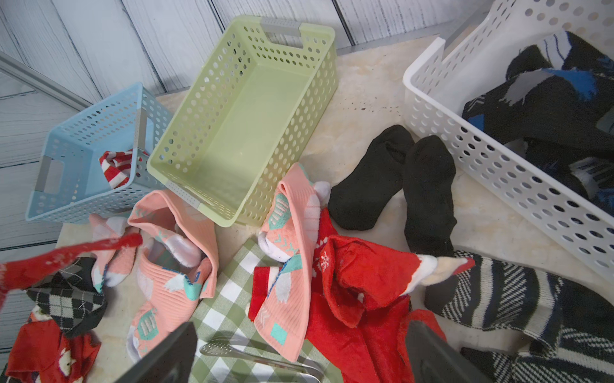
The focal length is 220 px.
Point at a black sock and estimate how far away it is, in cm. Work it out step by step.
Location: (361, 196)
Edges: (357, 164), (393, 195)
Size in pixels = √((393 - 357)² + (195 - 164)²) = 48 px
Actual size ≈ 6.3 cm
Depth = focal length × actual size / size in pixels = 220 × 6.3 / 48 = 28.9 cm
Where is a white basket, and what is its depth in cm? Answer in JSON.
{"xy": [442, 81], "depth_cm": 29.4}
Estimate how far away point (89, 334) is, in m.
0.40
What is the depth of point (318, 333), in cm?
23.4
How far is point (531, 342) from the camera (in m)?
0.21
